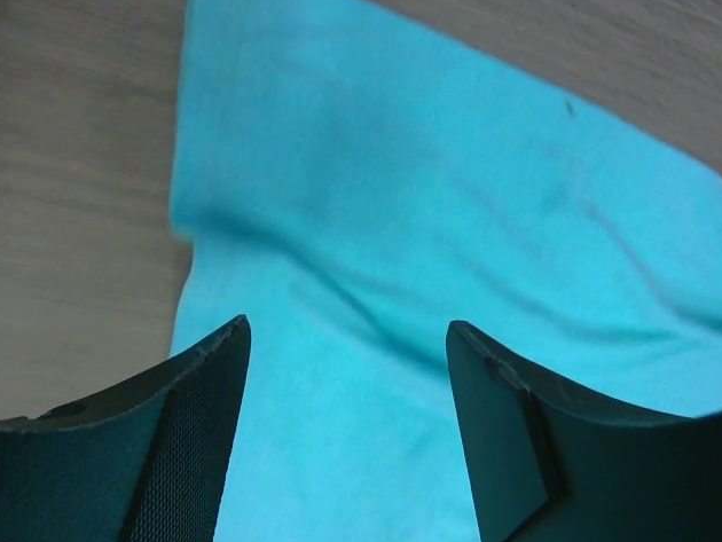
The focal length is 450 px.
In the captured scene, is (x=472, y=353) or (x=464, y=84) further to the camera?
(x=464, y=84)

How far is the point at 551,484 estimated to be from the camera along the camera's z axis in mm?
72

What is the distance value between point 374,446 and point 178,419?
0.198 meters

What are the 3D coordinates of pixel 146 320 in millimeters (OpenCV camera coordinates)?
(-104, 24, 216)

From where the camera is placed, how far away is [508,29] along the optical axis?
217 mm

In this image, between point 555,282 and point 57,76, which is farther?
point 555,282

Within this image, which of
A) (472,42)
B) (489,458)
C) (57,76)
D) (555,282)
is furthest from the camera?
(555,282)

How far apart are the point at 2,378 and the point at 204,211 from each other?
0.124 m

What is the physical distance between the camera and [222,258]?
21.6 centimetres

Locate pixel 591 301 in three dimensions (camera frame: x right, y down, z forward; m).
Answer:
(0.139, 0.019, 0.269)

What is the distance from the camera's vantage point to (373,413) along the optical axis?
0.257m

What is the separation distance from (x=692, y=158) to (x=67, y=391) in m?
0.361

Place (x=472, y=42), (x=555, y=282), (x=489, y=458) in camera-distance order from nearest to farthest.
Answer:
1. (x=489, y=458)
2. (x=472, y=42)
3. (x=555, y=282)

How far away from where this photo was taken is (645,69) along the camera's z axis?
0.238 metres

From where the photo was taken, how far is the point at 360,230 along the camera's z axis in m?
0.227

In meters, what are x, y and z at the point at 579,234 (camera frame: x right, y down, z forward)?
(0.124, -0.021, 0.255)

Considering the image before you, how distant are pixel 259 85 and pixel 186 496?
169 mm

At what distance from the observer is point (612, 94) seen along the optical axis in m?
0.237

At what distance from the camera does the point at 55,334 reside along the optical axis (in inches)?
8.24

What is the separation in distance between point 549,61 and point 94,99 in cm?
21.3

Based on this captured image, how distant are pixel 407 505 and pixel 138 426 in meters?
0.253

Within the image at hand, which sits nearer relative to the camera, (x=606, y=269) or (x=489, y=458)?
(x=489, y=458)

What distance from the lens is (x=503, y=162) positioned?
23.4 cm
